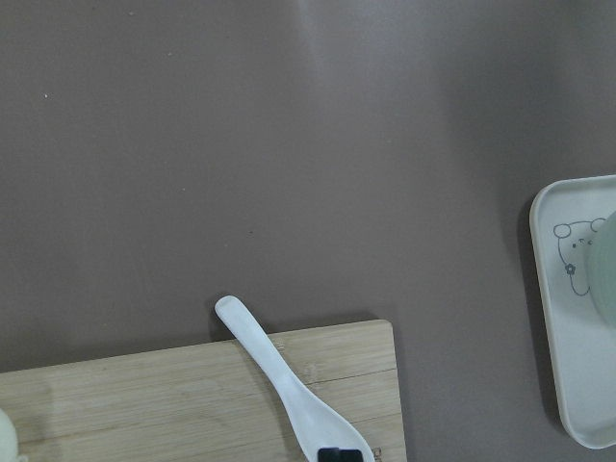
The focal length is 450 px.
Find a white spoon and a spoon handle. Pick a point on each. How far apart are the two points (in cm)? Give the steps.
White spoon: pixel (320, 427), depth ≈ 25.8 cm
Spoon handle: pixel (236, 317), depth ≈ 28.7 cm
Gap across the image ≈ 7.9 cm
Depth gap = 28.7 - 25.8 = 2.9 cm
Straight-line distance = sqrt(gap across the image^2 + depth gap^2) = sqrt(7.9^2 + 2.9^2) = 8.4 cm
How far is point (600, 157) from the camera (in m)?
0.399
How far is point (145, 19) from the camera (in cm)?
30.0
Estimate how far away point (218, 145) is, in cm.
30.7
